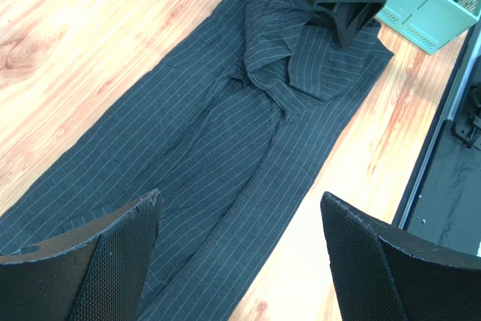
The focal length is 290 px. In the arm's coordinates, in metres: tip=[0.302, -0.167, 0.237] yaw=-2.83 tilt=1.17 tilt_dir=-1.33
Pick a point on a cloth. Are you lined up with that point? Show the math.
Cloth: pixel (217, 134)
Going straight down, the gripper lands at: (209, 229)
Error right in the picture ≈ 0.003 m
Error up in the picture ≈ 0.124 m
Picture right, in the arm's axes = (cos(yaw), sin(yaw)) = (cos(-2.83), sin(-2.83)) = (-0.952, -0.307)
Picture up, in the arm's axes = (-sin(yaw), cos(yaw)) = (0.307, -0.952)
Move = error right · picture right + error up · picture up = 0.003 · (-0.952, -0.307) + 0.124 · (0.307, -0.952) = (0.035, -0.119) m
Target = tip + move = (0.302, -0.167) + (0.035, -0.119) = (0.337, -0.286) m
Length of the move = √(0.035² + (-0.119)²) = 0.124 m
Lined up (within 0.02 m)? 0.124 ≥ 0.02, so no
